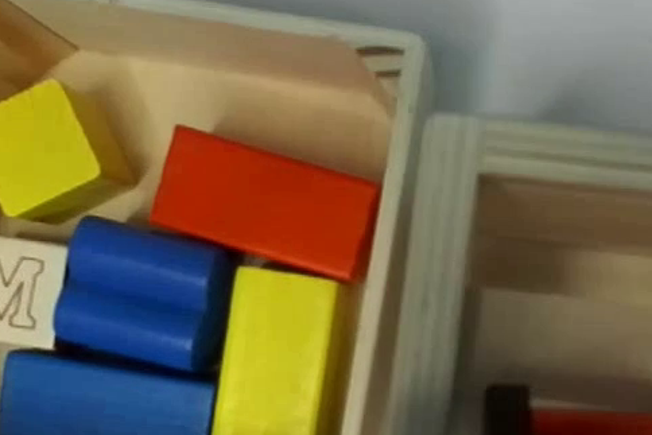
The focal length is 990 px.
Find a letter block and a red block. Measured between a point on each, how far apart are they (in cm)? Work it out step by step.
Letter block: at (11, 272), depth ≈ 28.1 cm
Red block: at (268, 205), depth ≈ 27.7 cm
Gap across the image ≈ 7.6 cm
Depth gap = 28.1 - 27.7 = 0.4 cm
Straight-line distance = √(gap across the image² + depth gap²) = √(7.6² + 0.4²) = 7.6 cm
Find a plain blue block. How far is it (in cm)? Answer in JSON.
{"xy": [94, 418], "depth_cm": 27.7}
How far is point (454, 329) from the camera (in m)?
0.172
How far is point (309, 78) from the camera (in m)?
0.295
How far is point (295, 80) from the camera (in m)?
0.297
